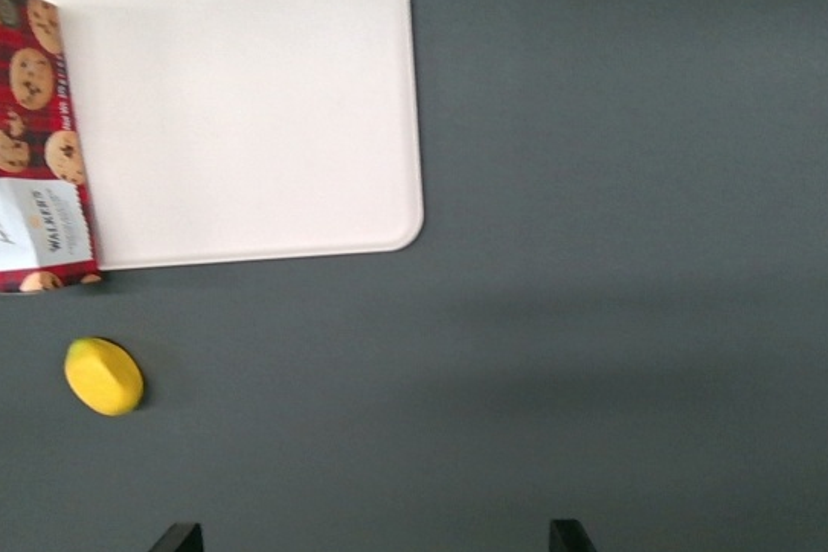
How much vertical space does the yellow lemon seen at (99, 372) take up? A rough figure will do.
I'd say 31 millimetres.
